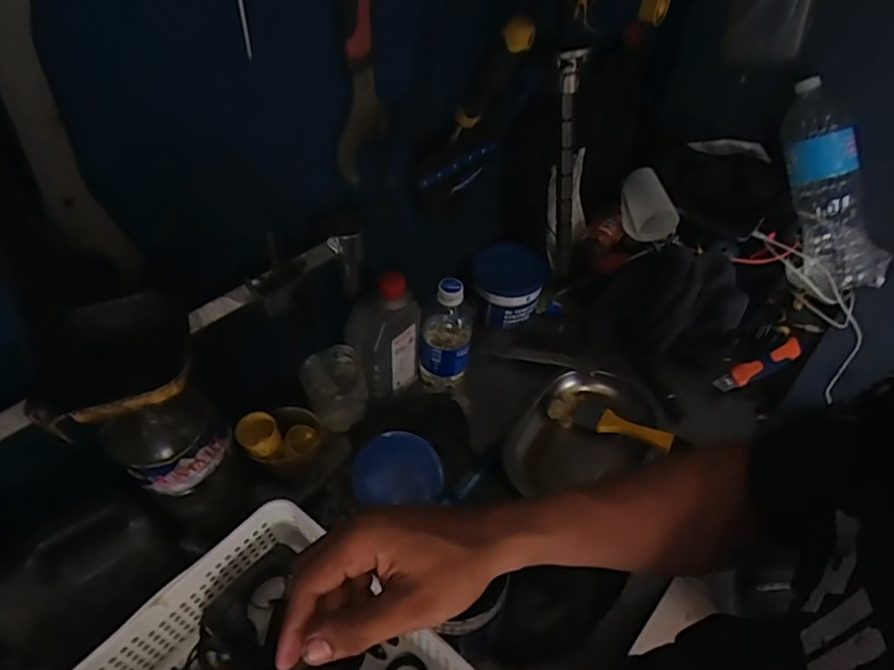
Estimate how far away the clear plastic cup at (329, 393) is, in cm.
66.2
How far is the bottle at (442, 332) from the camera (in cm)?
69.2
